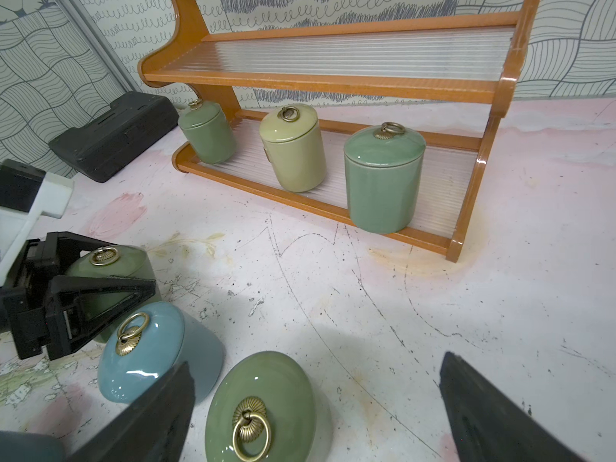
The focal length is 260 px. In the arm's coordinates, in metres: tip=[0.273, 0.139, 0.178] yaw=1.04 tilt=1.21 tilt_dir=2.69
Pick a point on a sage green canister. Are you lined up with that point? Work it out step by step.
Sage green canister: at (268, 420)
Spot straight below the gripper: (355, 433)
Gap right in the image ≈ -0.045 m
Gap up in the image ≈ -0.002 m
Image right, in the arm's axes = (cos(yaw), sin(yaw)) = (cos(1.04), sin(1.04)) = (0.506, 0.862)
Image up, in the arm's axes = (-sin(yaw), cos(yaw)) = (-0.862, 0.506)
Move = gap right * image right + gap up * image up = -0.045 * (0.506, 0.862) + (-0.002) * (-0.862, 0.506) = (-0.021, -0.040) m
New position = tip + move = (0.273, 0.139) + (-0.021, -0.040) = (0.252, 0.099) m
Distance to move = sqrt((-0.021)^2 + (-0.040)^2) = 0.045 m
Lined up (within 0.02 m)? 0.045 >= 0.02, so no
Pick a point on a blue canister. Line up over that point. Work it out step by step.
Blue canister: at (161, 337)
Spot straight below the gripper: (355, 433)
Gap right in the image ≈ -0.145 m
Gap up in the image ≈ 0.051 m
Image right, in the arm's axes = (cos(yaw), sin(yaw)) = (cos(1.04), sin(1.04)) = (0.506, 0.862)
Image up, in the arm's axes = (-sin(yaw), cos(yaw)) = (-0.862, 0.506)
Move = gap right * image right + gap up * image up = -0.145 * (0.506, 0.862) + 0.051 * (-0.862, 0.506) = (-0.117, -0.099) m
New position = tip + move = (0.273, 0.139) + (-0.117, -0.099) = (0.156, 0.040) m
Distance to move = sqrt((-0.117)^2 + (-0.099)^2) = 0.153 m
Lined up to begin with (within 0.02 m)? 0.153 >= 0.02, so no
